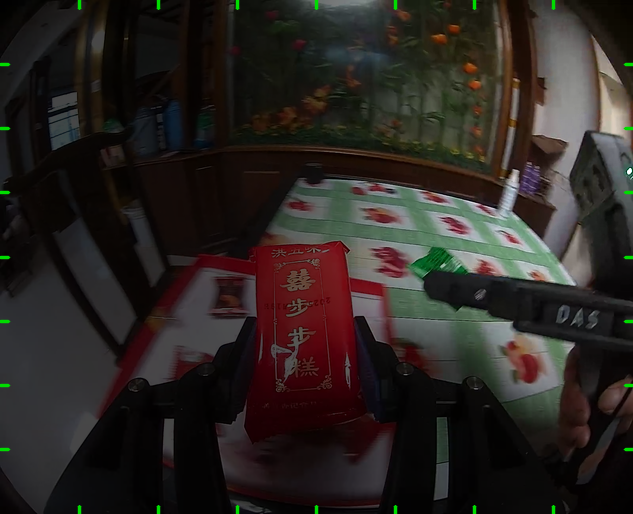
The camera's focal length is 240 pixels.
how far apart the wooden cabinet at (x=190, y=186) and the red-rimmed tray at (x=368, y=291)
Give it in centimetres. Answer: 137.0 centimeters
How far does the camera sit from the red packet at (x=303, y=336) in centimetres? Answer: 10.6 centimeters
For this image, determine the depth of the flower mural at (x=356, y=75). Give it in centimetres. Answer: 105.8 centimeters
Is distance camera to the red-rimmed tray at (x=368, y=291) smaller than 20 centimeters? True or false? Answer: false
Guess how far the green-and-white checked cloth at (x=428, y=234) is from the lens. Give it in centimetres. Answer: 48.7 centimeters
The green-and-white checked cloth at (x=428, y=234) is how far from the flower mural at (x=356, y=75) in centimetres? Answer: 112.7 centimeters
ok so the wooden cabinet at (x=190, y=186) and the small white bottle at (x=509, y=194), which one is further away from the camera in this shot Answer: the wooden cabinet
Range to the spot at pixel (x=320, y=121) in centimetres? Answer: 125.3 centimeters
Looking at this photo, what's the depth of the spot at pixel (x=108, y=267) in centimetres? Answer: 45.3 centimeters
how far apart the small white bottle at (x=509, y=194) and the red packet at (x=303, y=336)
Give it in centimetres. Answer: 87.6 centimeters
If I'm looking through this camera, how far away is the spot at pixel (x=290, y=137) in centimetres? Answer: 130.8 centimeters
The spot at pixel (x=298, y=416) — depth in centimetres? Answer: 8.8 centimeters
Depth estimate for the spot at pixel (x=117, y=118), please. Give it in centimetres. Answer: 122.9 centimeters
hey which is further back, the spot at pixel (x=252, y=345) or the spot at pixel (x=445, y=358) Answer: the spot at pixel (x=445, y=358)
